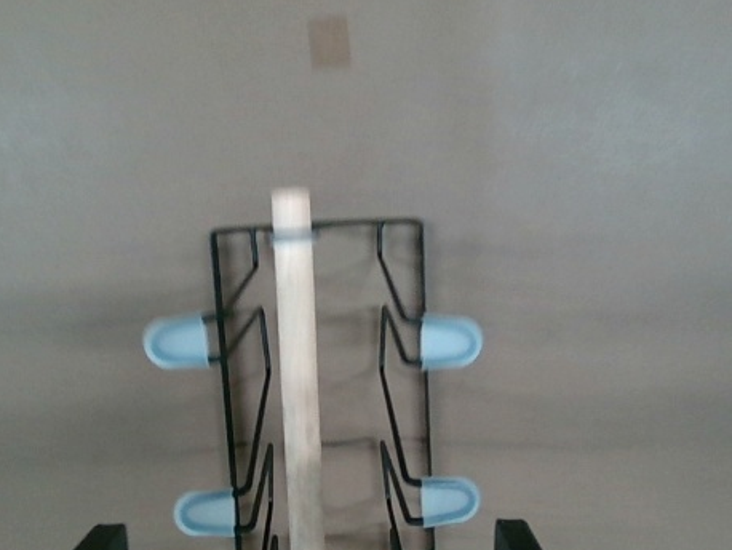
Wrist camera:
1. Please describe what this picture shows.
The picture shows a dark wire rack with light blue tips and a pale wooden stick lying lengthwise along it, set against a plain greyish-brown surface, with dark gripper tips visible at the bottom edge.
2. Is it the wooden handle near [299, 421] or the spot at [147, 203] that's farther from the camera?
the spot at [147, 203]
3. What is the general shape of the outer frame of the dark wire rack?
Roughly rectangular.
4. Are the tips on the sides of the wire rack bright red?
No, they are light blue.
